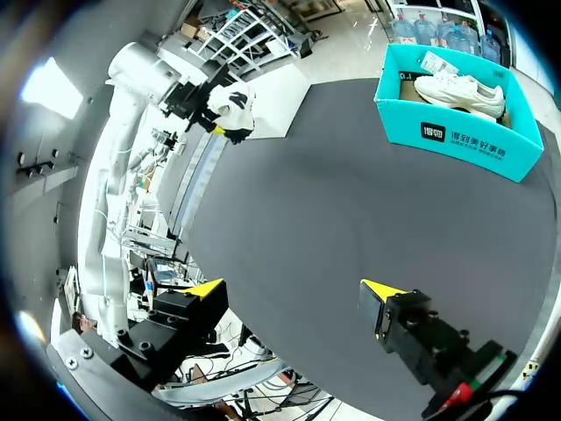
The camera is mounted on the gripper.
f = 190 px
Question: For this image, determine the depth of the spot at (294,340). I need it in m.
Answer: 0.426

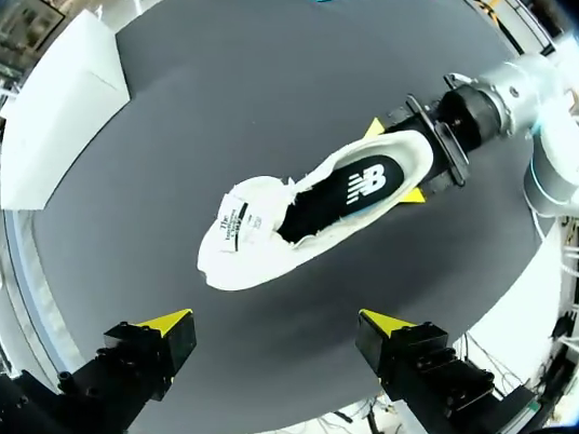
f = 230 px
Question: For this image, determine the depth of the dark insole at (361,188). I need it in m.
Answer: 0.256

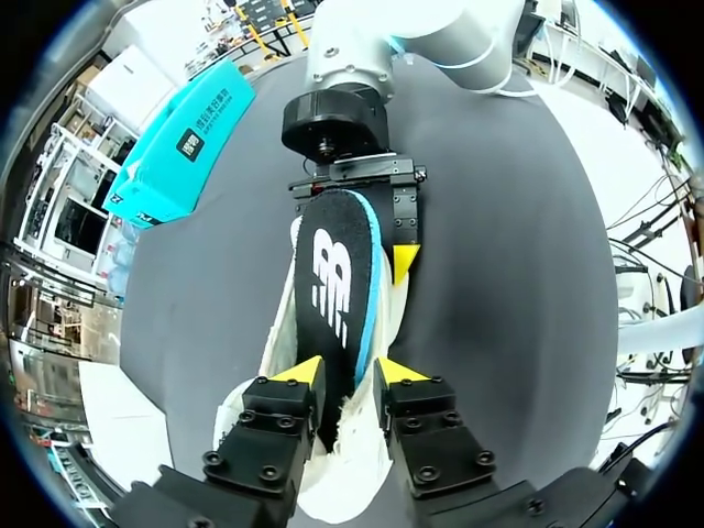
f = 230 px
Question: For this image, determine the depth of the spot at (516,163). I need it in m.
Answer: 0.223

